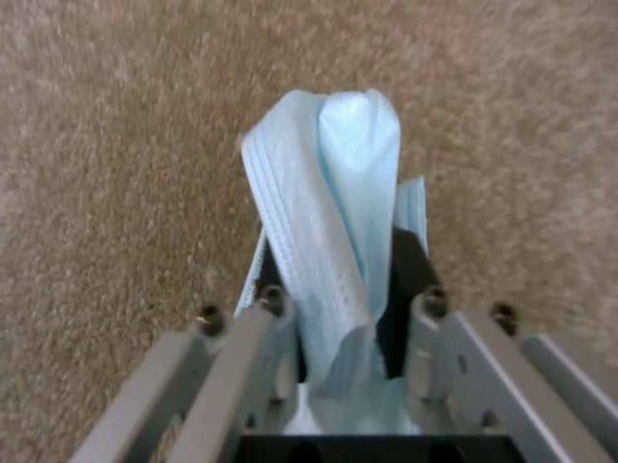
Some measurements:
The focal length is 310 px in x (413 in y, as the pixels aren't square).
1. Distance of point 467,251 relative to point 248,262?
(a) 64 mm (b) 95 mm
(b)
2. Is the separation between point 467,251 and the camera under 300 mm?
(a) No (b) Yes
(b)
3. Tell me if point 461,168 is beyond 200 mm from the camera.
(a) No (b) Yes
(a)
4. Give me the range from the camera to point 173,230.
(a) 92 mm (b) 133 mm
(b)
5. If I'm looking through this camera, how far away is point 248,262?
(a) 63 mm (b) 132 mm (c) 277 mm
(b)
6. what depth is point 545,280 at
(a) 70 mm (b) 136 mm (c) 265 mm (d) 36 mm
(b)
7. Hey, which is nearer the camera, point 53,289 or point 552,58?
(a) point 53,289 (b) point 552,58
(a)
8. How distant is point 552,58 from point 173,230?
(a) 108 mm (b) 192 mm
(b)
